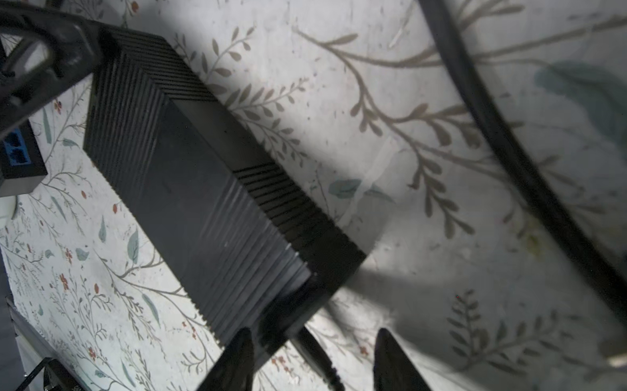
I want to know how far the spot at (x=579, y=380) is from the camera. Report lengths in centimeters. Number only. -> 7.5
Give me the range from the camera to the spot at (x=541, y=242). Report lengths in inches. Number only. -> 2.9
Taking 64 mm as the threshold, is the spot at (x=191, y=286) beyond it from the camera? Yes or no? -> Yes
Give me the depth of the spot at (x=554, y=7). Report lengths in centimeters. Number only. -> 6.3
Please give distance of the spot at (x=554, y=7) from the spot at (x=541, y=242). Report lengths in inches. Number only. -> 2.2
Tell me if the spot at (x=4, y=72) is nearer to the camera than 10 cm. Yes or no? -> No
